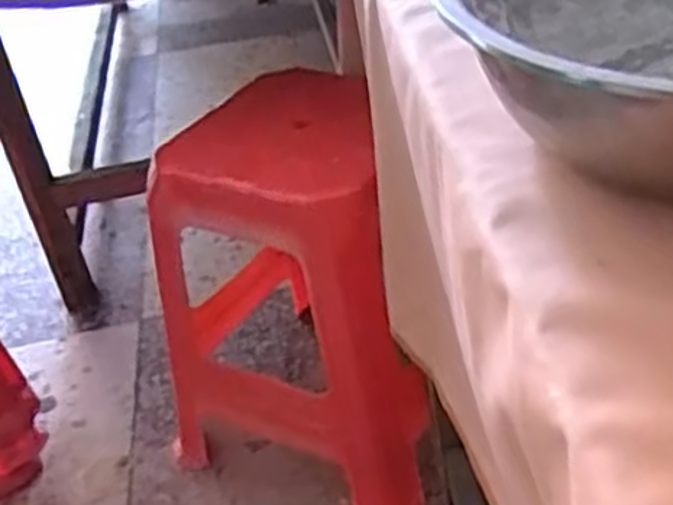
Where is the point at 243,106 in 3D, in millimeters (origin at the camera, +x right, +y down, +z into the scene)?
(-116, -187, 1186)

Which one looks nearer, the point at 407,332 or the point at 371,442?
the point at 407,332

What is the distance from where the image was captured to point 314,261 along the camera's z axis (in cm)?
108.3

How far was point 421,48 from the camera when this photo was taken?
0.675 metres

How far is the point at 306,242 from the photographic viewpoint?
105.5 centimetres

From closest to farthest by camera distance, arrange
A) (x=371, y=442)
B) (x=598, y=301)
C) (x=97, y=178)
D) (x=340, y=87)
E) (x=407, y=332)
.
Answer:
(x=598, y=301)
(x=407, y=332)
(x=340, y=87)
(x=371, y=442)
(x=97, y=178)

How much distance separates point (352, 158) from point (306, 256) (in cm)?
14.7

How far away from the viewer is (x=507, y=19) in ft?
1.912

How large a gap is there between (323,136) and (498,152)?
553mm

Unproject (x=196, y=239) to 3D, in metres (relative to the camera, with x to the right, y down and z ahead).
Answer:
(-0.244, -0.026, 1.685)

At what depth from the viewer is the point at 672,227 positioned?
0.452 m

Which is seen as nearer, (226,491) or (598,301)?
(598,301)

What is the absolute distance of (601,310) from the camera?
1.364ft

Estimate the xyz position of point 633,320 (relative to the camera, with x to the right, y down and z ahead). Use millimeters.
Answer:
(135, 32, 406)

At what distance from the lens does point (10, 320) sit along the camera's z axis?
1.698 meters

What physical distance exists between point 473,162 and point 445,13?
92 millimetres

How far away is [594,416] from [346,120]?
735 millimetres

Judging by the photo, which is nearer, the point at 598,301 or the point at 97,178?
the point at 598,301

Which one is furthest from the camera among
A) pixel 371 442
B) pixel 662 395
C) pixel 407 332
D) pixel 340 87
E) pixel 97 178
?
pixel 97 178

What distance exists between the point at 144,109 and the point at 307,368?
0.949 meters

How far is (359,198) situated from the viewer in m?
0.982

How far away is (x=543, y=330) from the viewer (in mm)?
413

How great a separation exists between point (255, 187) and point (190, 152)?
0.377 feet
